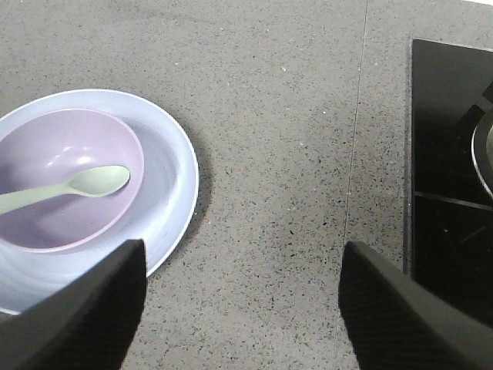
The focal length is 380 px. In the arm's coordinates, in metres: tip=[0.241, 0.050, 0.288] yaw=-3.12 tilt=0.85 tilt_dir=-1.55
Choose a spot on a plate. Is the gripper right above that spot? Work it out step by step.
Plate: pixel (158, 217)
Where the gripper would land: (239, 330)
Offset right in the picture ≈ -0.074 m
Offset up in the picture ≈ 0.093 m
Picture right, in the arm's axes = (cos(yaw), sin(yaw)) = (cos(-3.12), sin(-3.12)) = (-1.000, -0.022)
Picture up, in the arm's axes = (-sin(yaw), cos(yaw)) = (0.022, -1.000)
Move = offset right * picture right + offset up * picture up = -0.074 * (-1.000, -0.022) + 0.093 * (0.022, -1.000) = (0.076, -0.091) m
Goal = tip + move = (0.241, 0.050) + (0.076, -0.091) = (0.317, -0.041) m
Length of the move = sqrt(0.076^2 + (-0.091)^2) = 0.119 m
Lined up (within 0.02 m)? 0.119 >= 0.02, so no
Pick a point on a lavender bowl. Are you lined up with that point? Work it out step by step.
Lavender bowl: pixel (62, 142)
Where the gripper would land: (239, 330)
Offset right in the picture ≈ -0.171 m
Offset up in the picture ≈ 0.162 m
Picture right, in the arm's axes = (cos(yaw), sin(yaw)) = (cos(-3.12), sin(-3.12)) = (-1.000, -0.022)
Picture up, in the arm's axes = (-sin(yaw), cos(yaw)) = (0.022, -1.000)
Move = offset right * picture right + offset up * picture up = -0.171 * (-1.000, -0.022) + 0.162 * (0.022, -1.000) = (0.175, -0.158) m
Goal = tip + move = (0.241, 0.050) + (0.175, -0.158) = (0.416, -0.108) m
Length of the move = sqrt(0.175^2 + (-0.158)^2) = 0.236 m
Lined up (within 0.02 m)? 0.236 >= 0.02, so no
